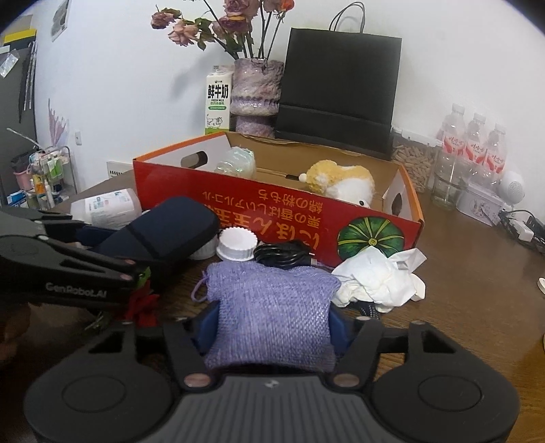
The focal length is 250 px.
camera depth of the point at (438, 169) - 43cm
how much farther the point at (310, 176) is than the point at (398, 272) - 18cm
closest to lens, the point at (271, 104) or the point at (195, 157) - the point at (195, 157)
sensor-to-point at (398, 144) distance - 45cm
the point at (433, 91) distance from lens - 43cm
